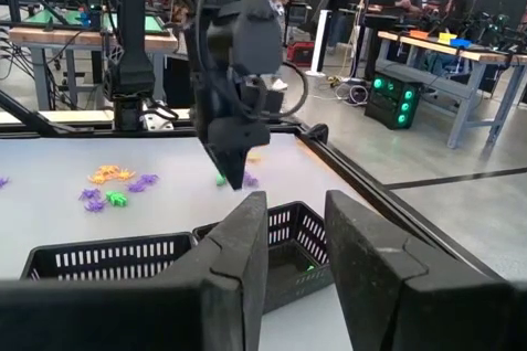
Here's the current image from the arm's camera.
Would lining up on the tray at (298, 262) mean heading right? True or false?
True.
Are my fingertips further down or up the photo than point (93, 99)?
In the photo, the fingertips appear further down.
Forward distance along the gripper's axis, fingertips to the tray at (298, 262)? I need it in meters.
The forward offset of the tray at (298, 262) from the gripper's fingertips along the gripper's pointing direction is 0.27 m.
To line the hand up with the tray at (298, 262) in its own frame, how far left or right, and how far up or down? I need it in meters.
Aligning the claw with the tray at (298, 262) in the gripper frame takes 0.04 m right and 0.23 m down.
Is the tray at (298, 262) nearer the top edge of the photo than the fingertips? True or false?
False.
